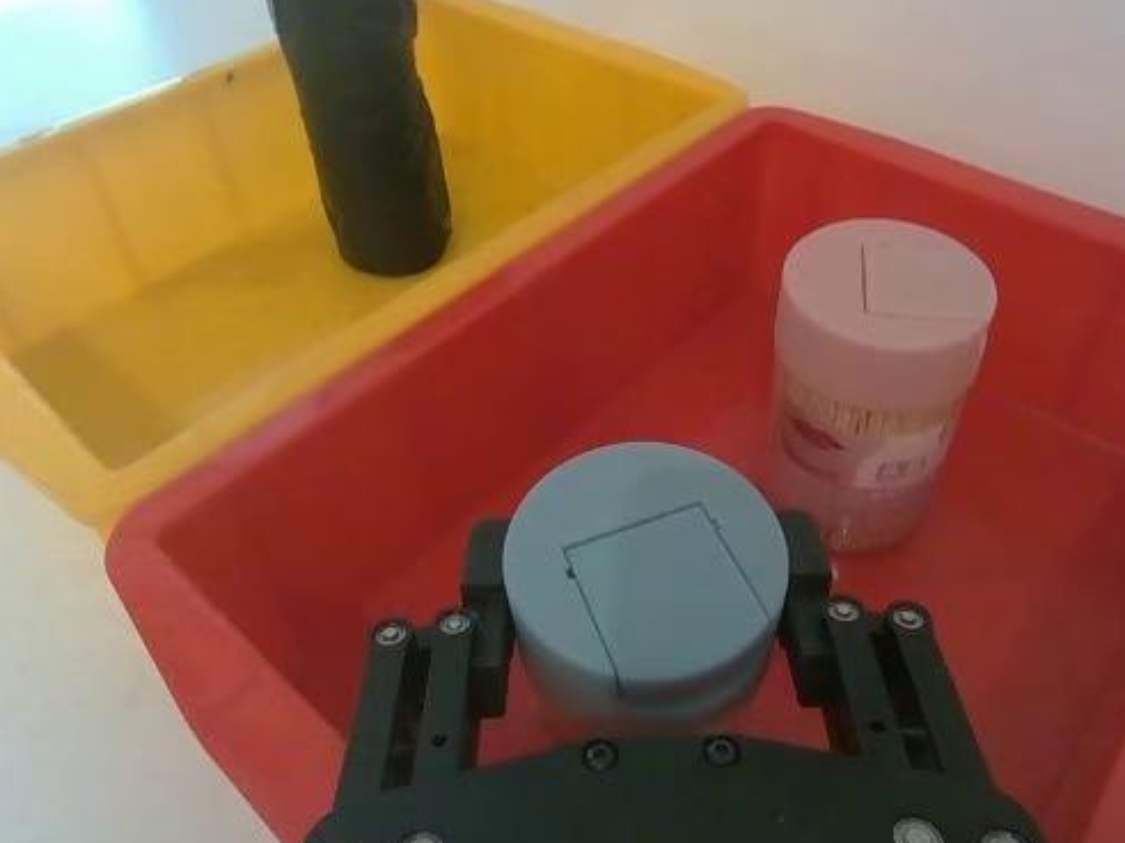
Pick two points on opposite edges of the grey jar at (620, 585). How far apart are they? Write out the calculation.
Actual size ≈ 4.8 cm
Edges: (505, 585), (787, 585)
Apparent size = 787 - 505 = 282 px
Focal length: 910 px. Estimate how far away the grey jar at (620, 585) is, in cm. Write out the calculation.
Distance from the camera = focal length · actual size / apparent size = 910 · 4.8 / 282 = 15.5 cm
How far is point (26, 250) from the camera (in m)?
0.313
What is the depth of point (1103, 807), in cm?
13.4
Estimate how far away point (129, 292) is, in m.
0.346
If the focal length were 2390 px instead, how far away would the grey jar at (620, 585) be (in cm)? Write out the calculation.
Distance from the camera = focal length · actual size / apparent size = 2390 · 4.8 / 282 = 40.7 cm
